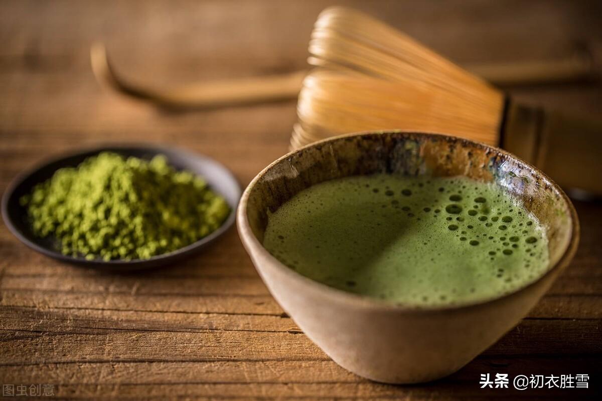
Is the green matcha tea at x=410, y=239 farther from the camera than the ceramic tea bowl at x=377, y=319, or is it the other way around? The green matcha tea.
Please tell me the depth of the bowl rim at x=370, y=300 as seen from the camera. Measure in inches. Approx. 11.0in.
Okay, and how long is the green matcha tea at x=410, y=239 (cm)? Approx. 9.4cm.
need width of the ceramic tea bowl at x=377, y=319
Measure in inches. Approx. 4.0in.
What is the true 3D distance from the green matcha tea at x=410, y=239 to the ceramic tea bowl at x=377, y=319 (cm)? Approx. 5.2cm.
